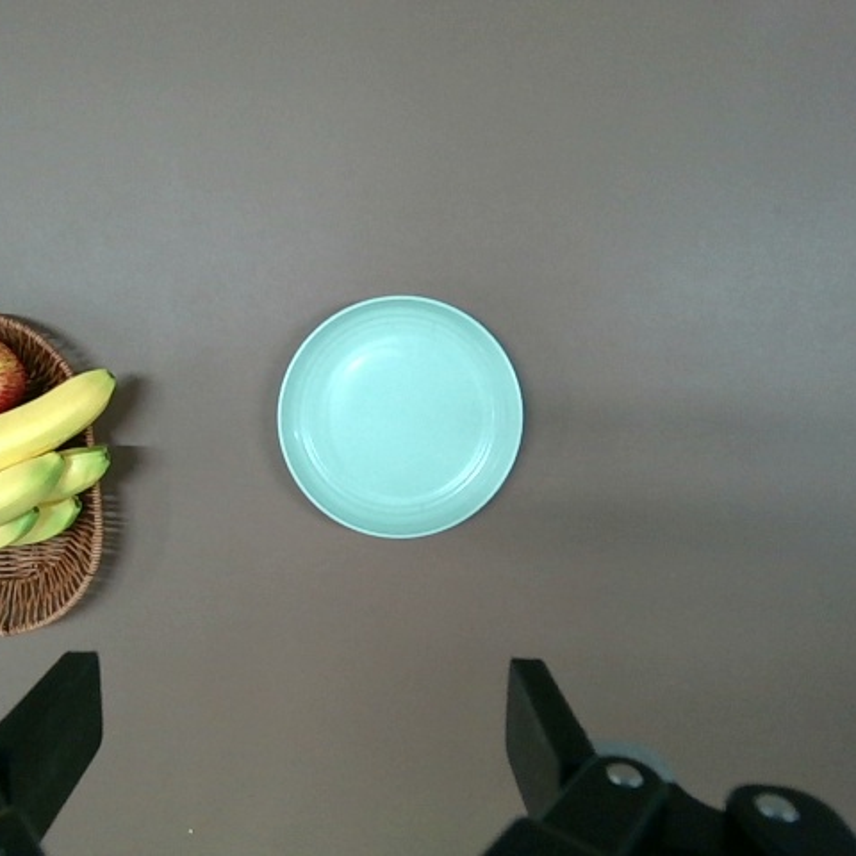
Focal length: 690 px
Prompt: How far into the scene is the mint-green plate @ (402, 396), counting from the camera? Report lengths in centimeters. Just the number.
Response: 57.9

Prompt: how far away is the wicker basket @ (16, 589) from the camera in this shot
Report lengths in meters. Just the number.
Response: 0.612

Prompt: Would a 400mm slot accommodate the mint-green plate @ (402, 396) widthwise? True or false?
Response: true

